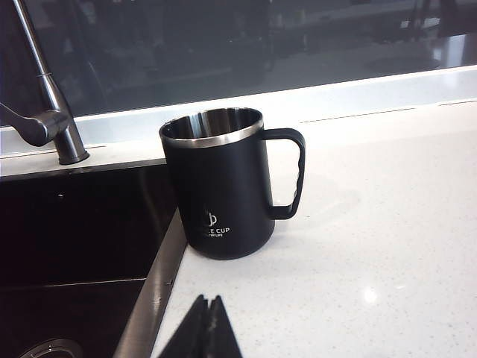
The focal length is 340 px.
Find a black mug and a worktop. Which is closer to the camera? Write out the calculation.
Black mug: pixel (220, 191), depth ≈ 25.2 cm
Worktop: pixel (358, 247), depth ≈ 27.9 cm
Compare the depths: 25.2 < 27.9
Closer: black mug
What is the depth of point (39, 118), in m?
0.481
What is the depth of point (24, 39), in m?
0.498
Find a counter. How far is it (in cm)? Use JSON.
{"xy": [373, 247], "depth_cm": 27.7}
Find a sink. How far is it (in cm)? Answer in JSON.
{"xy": [153, 294], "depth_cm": 25.6}
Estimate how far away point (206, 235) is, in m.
0.273
